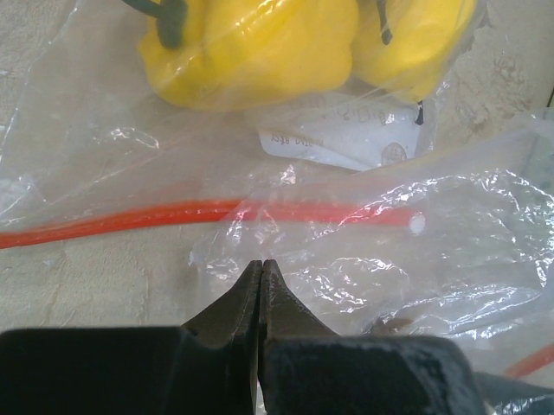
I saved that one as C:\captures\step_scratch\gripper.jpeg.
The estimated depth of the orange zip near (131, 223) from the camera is 16.1 centimeters.
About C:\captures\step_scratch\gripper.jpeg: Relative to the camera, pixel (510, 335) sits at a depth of 33.9 centimeters.
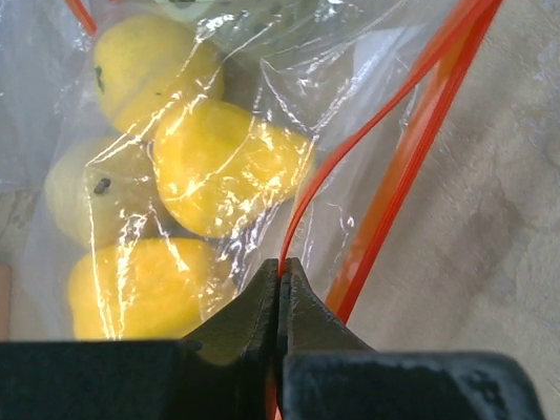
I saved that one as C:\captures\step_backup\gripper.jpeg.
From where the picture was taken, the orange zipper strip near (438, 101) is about 13.1 centimeters away.
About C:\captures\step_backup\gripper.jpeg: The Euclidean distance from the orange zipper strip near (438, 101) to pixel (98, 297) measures 19.2 centimeters.
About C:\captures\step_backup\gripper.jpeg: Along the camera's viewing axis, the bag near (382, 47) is 21.1 centimeters out.
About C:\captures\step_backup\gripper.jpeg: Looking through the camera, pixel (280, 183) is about 21.0 centimeters away.
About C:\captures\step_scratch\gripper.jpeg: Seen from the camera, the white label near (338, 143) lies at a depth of 21.3 centimeters.
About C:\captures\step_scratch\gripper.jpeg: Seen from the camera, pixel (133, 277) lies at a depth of 16.7 centimeters.
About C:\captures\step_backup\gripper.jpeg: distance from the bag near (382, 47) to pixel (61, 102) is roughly 33.7 centimeters
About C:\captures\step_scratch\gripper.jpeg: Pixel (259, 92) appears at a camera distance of 13.0 centimeters.
